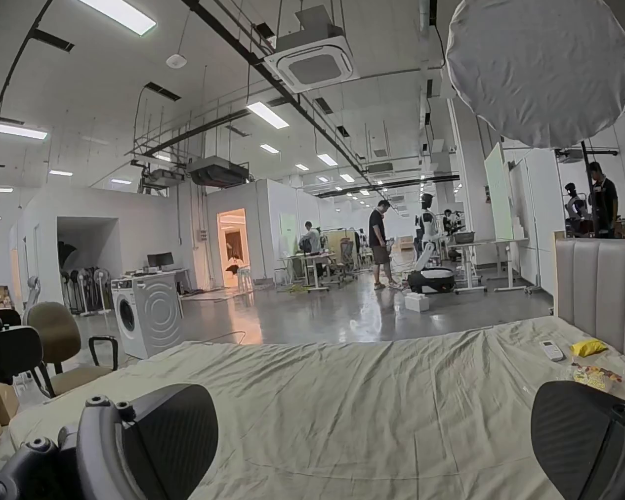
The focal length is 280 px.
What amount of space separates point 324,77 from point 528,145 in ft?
9.05

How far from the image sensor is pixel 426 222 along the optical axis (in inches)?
149.59

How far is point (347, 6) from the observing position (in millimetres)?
3106

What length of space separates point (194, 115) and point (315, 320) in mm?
5127

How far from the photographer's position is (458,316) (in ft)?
8.25

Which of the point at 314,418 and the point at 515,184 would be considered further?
the point at 515,184

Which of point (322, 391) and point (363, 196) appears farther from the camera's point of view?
point (363, 196)

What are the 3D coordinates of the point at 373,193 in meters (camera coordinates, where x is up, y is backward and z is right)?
(1.384, -6.610, 1.449)

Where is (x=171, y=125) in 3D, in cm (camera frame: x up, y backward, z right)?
(281.0, -573.2, -340.4)

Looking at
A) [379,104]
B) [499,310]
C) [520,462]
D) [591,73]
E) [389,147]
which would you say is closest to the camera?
[520,462]

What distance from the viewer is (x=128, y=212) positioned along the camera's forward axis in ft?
19.05

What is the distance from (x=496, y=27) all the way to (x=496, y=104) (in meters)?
0.35

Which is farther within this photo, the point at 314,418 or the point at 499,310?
the point at 499,310

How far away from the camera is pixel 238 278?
6.52 metres

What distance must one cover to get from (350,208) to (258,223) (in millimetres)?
2243

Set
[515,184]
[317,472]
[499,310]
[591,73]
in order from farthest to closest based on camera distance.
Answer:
[515,184] > [499,310] > [591,73] > [317,472]

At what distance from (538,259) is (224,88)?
235.15 inches

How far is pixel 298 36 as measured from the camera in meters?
2.47

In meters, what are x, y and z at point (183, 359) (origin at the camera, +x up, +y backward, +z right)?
(-0.491, -1.174, -0.617)

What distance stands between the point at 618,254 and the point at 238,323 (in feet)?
12.65

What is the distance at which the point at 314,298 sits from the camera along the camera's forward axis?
15.648 feet

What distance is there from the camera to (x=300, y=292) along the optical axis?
17.712 feet

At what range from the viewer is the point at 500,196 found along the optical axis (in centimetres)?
337.9
